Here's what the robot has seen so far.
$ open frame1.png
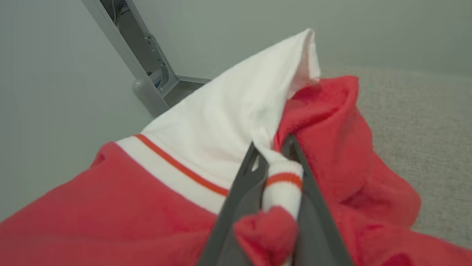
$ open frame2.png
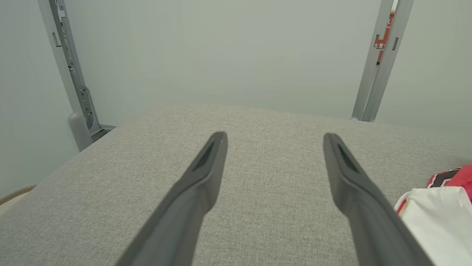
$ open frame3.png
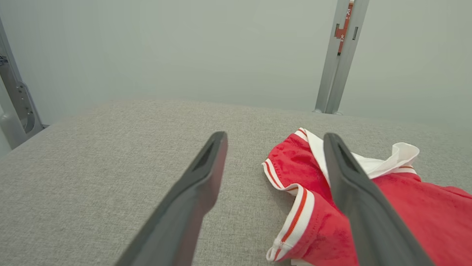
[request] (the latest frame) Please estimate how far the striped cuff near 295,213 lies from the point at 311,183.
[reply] 81 mm
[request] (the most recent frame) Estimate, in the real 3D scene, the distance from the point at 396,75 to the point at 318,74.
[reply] 233 mm
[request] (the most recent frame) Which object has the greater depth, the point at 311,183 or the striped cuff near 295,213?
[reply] The point at 311,183
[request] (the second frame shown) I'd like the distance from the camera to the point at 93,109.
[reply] 973 mm
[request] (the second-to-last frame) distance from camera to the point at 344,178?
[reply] 77 mm
